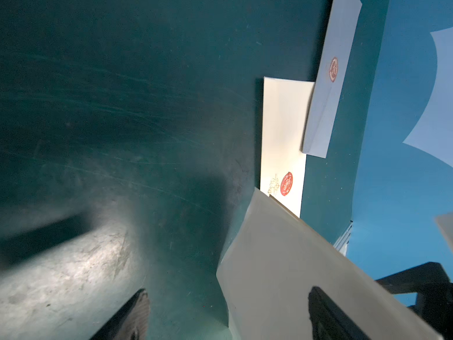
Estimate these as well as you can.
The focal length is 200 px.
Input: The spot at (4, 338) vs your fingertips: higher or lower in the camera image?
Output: lower
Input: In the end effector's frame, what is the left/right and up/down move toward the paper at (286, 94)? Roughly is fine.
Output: right 2 inches, up 3 inches
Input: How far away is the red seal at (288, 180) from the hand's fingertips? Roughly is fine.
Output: around 7 inches
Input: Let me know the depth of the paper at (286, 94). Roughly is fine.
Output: around 8 inches
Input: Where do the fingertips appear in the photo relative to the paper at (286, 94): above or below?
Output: below
